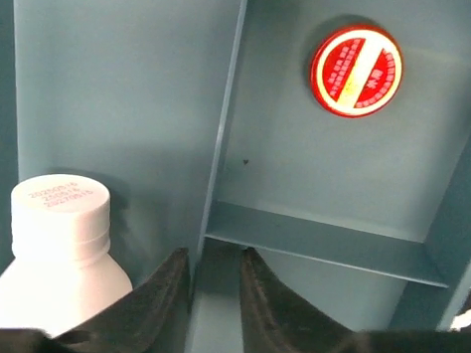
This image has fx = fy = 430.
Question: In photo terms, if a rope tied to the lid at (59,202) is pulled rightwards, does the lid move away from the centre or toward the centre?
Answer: toward the centre

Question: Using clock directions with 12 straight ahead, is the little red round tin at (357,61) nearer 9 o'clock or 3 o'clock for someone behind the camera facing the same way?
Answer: 3 o'clock

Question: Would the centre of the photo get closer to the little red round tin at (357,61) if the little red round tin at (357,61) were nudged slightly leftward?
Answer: yes

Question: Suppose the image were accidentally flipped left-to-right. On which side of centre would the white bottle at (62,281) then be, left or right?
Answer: right

